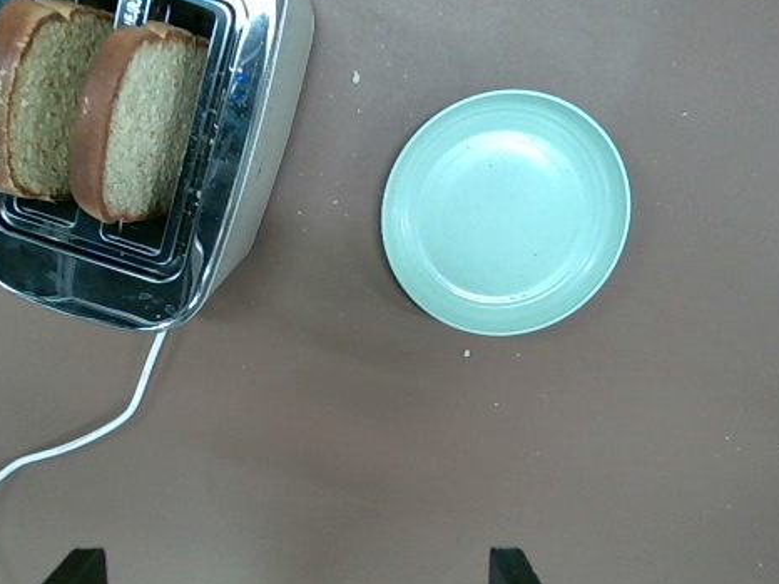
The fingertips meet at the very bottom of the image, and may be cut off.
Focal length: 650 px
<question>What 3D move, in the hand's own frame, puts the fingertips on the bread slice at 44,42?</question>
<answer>left 13.6cm, up 18.3cm and forward 16.9cm</answer>
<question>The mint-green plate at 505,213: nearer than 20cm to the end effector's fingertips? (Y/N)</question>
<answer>N</answer>
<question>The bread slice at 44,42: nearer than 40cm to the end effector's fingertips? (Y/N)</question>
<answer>Y</answer>
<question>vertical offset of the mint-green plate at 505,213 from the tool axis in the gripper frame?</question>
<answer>up 11.5cm</answer>
